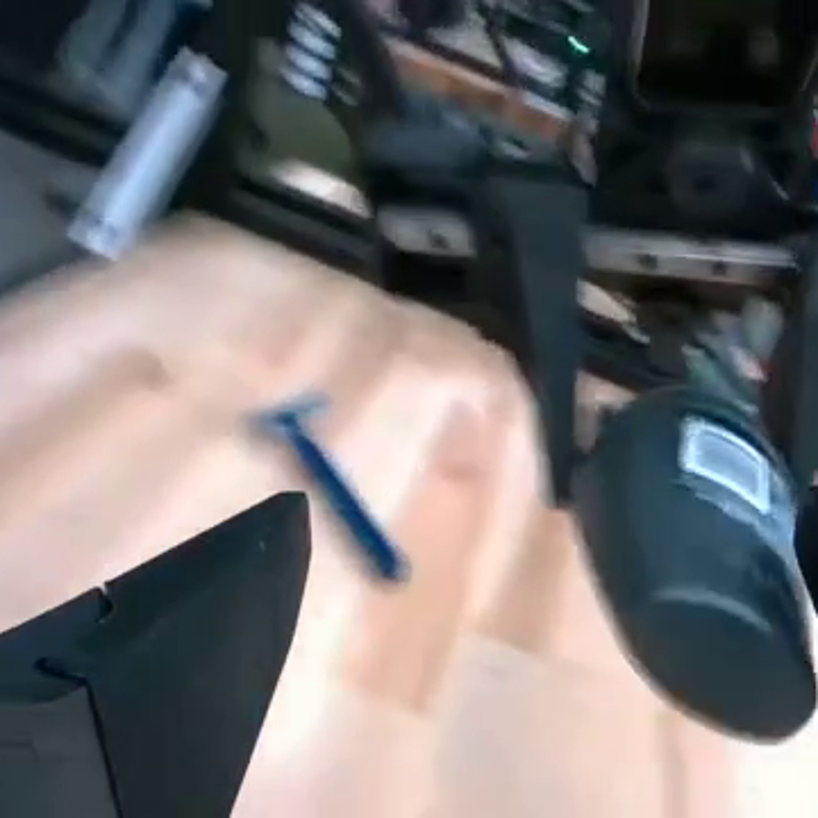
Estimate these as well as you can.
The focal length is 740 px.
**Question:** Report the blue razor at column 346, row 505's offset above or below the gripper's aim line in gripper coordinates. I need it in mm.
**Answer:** 109 down

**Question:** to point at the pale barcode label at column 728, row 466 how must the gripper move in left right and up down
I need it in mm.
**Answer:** 28 to the right; 2 up

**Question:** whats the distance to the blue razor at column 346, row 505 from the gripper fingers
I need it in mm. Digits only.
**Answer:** 251

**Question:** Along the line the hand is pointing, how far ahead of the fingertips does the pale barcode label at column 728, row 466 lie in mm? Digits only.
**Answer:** 17

